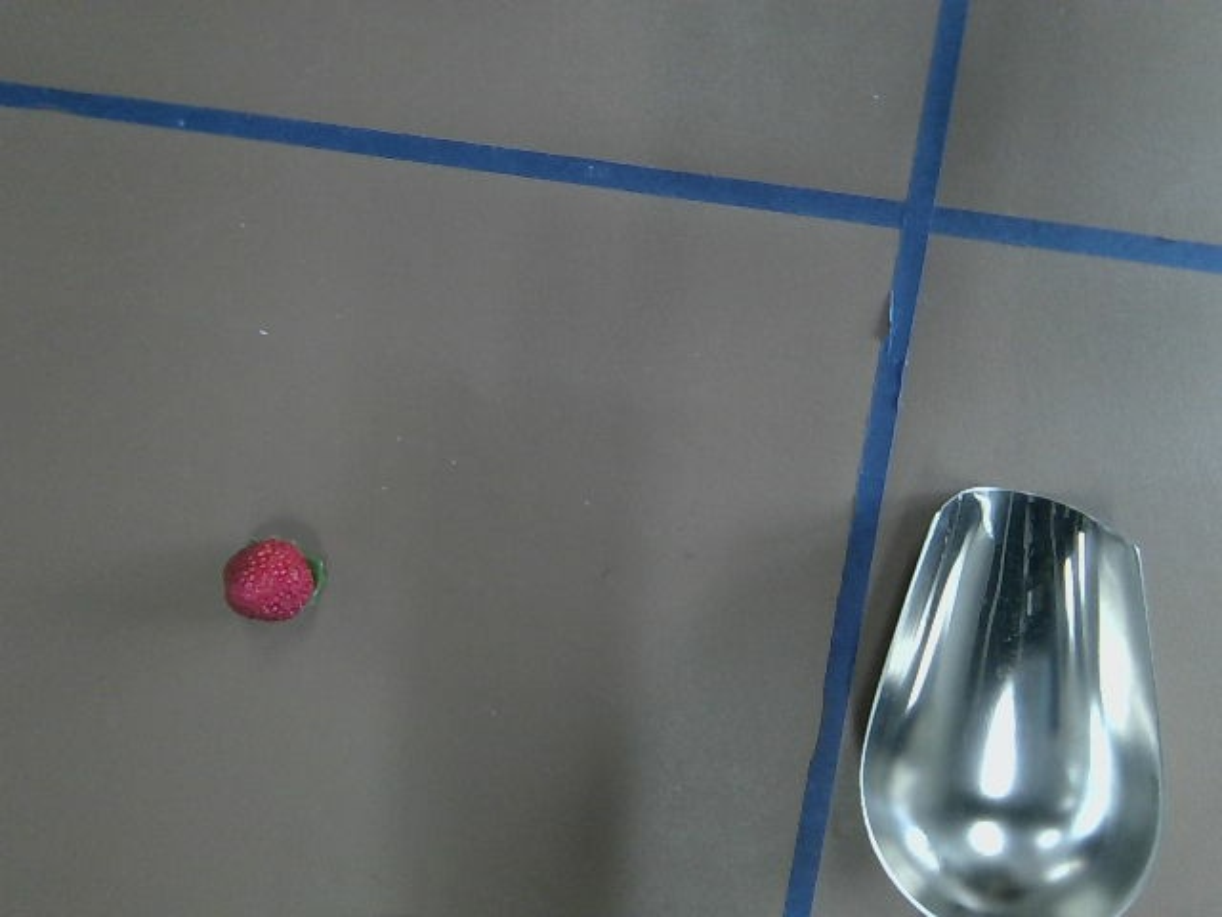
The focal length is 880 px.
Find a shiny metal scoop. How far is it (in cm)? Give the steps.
Location: (1012, 763)
Endpoints: (875, 703), (1154, 703)
Size in pixels = 1154 - 875 = 279 px
True size ≈ 9.3 cm
Depth = focal length · true size / size in pixels = 880 · 9.3 / 279 = 29.3 cm
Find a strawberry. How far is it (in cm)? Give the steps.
Location: (273, 581)
Endpoints: (273, 539), (273, 619)
Size in pixels = 619 - 539 = 80 px
True size ≈ 3.0 cm
Depth = focal length · true size / size in pixels = 880 · 3.0 / 80 = 33.0 cm
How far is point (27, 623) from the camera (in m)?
0.355
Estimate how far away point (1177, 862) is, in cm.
32.3
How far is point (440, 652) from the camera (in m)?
0.342
